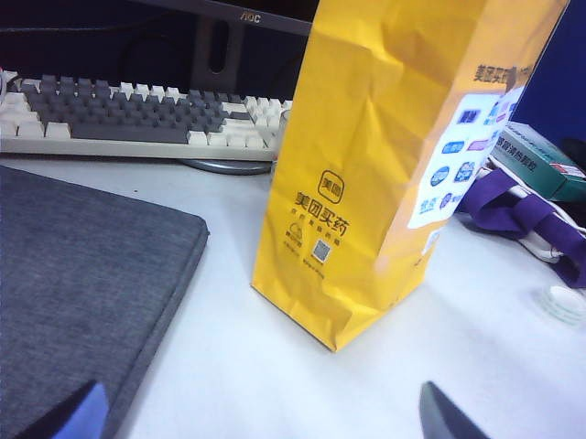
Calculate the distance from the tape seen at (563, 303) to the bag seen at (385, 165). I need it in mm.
about 317 millimeters
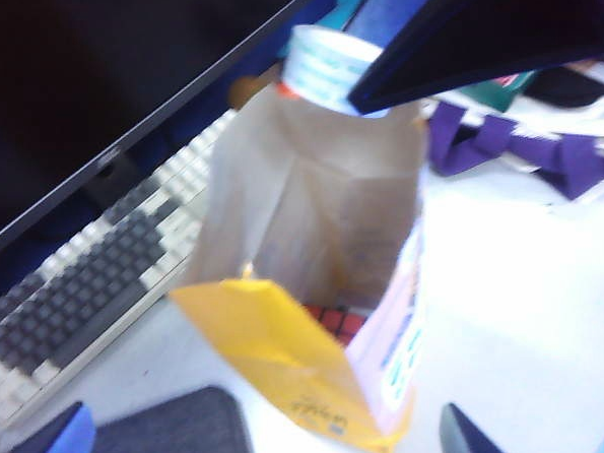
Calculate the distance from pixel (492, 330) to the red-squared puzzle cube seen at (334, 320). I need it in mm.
about 157 millimeters
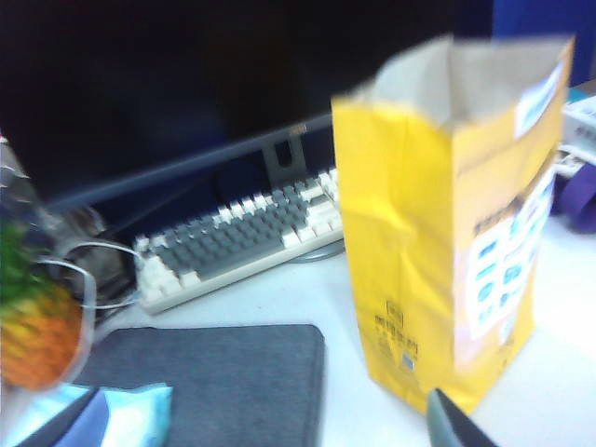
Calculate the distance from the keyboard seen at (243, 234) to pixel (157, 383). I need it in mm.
about 235 millimeters
